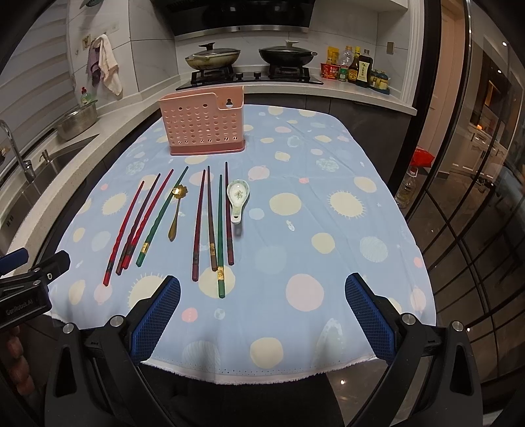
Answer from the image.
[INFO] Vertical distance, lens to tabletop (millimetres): 225
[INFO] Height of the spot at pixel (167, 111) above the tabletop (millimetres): 112
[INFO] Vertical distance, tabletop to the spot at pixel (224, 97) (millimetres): 116
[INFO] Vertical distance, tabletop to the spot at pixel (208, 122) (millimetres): 76
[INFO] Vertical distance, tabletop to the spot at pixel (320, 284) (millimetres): 0
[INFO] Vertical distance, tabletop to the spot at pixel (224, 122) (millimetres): 72
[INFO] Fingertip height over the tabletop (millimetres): 104
